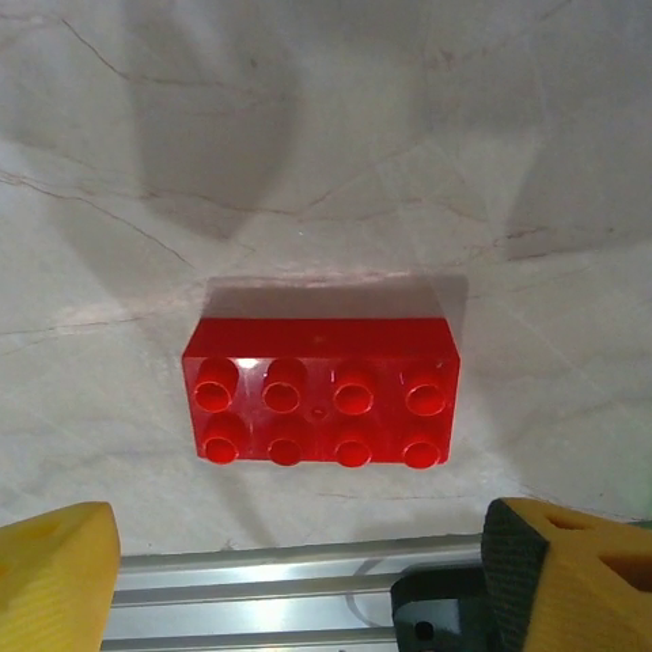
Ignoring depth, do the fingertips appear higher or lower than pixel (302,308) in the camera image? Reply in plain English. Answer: In the camera image, the fingertips appear lower than pixel (302,308).
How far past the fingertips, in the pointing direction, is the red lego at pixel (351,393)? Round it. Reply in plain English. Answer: Something like 4 cm.
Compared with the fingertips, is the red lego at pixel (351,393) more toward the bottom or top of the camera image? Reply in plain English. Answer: The red lego at pixel (351,393) is nearer the top of the camera image than the fingertips.
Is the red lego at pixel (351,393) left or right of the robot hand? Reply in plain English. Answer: I'm going with right.
